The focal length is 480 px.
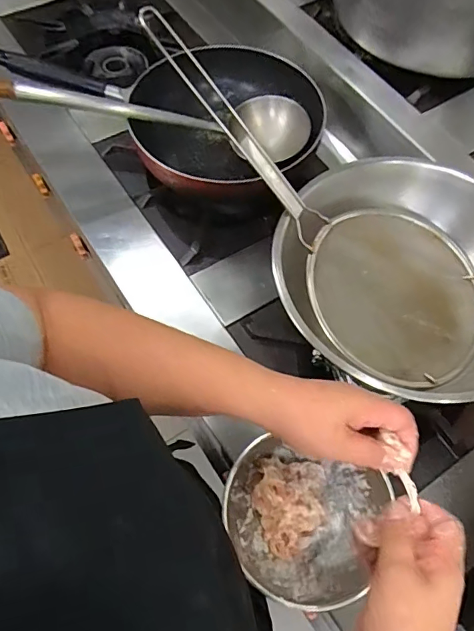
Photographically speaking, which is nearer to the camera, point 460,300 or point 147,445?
point 147,445

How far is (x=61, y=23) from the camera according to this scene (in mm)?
945

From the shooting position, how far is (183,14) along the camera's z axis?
1.077 meters

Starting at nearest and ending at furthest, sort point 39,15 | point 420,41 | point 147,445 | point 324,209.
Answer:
point 147,445 < point 324,209 < point 420,41 < point 39,15

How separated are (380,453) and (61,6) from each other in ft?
3.481

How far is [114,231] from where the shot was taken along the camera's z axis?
715mm

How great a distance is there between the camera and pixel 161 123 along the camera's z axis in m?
0.698

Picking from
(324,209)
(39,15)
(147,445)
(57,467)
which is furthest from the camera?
(39,15)

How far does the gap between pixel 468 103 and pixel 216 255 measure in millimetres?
474

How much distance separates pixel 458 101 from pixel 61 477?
2.600ft

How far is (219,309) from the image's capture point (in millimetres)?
652

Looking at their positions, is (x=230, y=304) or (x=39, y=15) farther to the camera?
(x=39, y=15)

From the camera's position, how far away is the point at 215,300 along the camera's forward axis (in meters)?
0.659

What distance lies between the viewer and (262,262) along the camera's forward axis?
0.685 m

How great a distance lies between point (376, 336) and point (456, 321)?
113 mm

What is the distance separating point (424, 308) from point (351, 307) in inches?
4.02

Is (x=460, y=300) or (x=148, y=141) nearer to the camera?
(x=460, y=300)

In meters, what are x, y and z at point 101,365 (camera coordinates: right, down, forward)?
(-0.102, 0.039, 0.365)

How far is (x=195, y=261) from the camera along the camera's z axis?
680mm

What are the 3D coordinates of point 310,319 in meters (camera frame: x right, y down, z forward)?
(0.087, 0.006, 0.558)

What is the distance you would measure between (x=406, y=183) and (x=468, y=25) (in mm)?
278

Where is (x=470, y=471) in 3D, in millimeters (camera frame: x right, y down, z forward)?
(278, 186, 552)

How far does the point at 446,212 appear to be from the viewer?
58.0 centimetres
